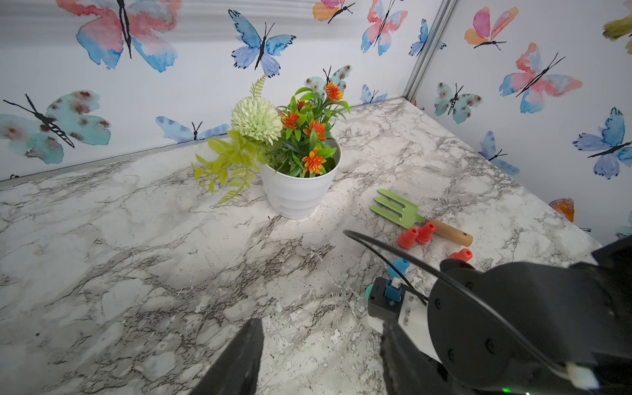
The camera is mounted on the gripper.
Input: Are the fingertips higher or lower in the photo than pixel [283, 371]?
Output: higher
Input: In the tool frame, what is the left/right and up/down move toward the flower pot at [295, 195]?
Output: left by 3.5 cm, down by 5.0 cm
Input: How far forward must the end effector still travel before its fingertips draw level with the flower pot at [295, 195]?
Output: 22.9 cm
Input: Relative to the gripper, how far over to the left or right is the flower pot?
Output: left by 3.5 cm
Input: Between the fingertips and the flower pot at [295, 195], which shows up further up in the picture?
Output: the flower pot at [295, 195]
